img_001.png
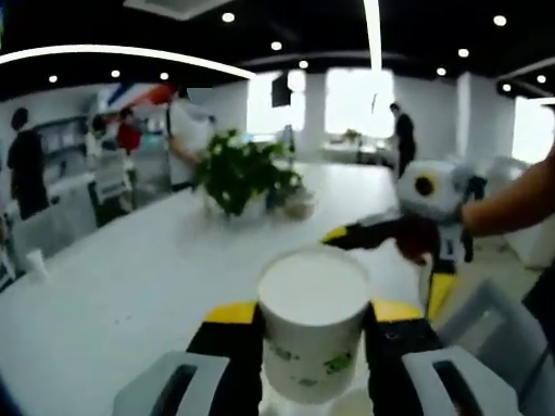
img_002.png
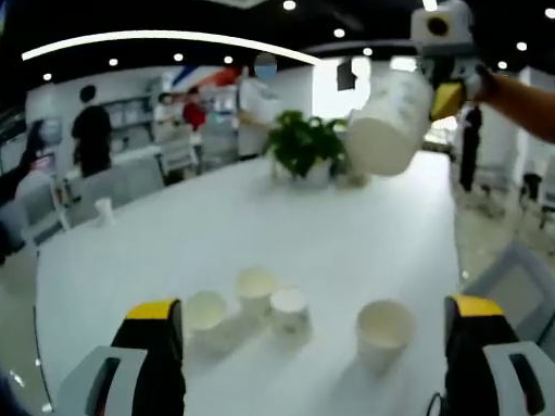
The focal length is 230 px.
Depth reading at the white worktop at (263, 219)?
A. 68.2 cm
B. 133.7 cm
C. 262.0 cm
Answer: A
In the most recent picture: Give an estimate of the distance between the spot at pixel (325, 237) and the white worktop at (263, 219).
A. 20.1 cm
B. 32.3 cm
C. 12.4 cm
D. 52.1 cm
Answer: A
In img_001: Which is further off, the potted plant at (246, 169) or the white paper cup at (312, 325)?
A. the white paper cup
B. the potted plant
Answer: B
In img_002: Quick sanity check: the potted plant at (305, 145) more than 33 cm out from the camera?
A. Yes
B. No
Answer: A
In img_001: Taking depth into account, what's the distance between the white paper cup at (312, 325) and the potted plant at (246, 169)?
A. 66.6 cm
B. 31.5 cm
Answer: A
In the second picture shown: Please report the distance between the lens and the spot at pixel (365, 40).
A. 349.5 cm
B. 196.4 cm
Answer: A
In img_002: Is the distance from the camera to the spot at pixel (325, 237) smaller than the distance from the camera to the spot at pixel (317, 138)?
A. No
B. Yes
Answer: B
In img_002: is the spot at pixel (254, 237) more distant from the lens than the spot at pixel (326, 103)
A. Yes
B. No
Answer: B
